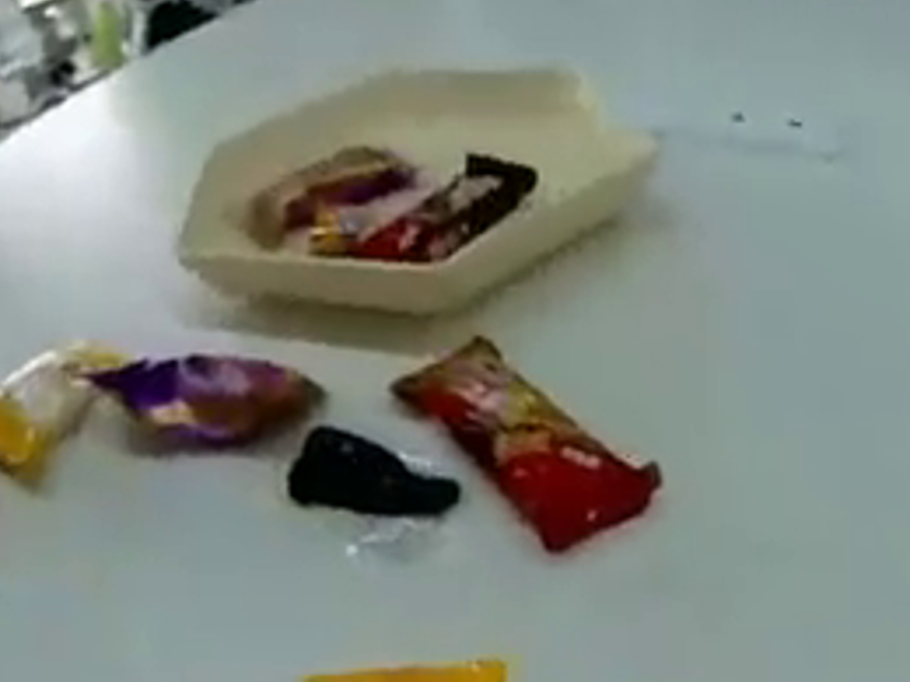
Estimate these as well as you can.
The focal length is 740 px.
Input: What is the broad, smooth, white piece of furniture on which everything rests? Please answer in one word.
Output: Table
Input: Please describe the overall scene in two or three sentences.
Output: A pale, angular tray holding a few colourful wrapped items rests on a smooth white surface. Several more wrapped items lie in front of it, alongside a dark object, and a yellow item is partly visible at the bottom edge. The image is blurry, and a cluttered background appears in the upper left corner.
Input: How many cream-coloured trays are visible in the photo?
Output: There is one cream-coloured tray.
Input: the purple packet at pixel (211, 393) how wide
Output: 3.0 centimetres
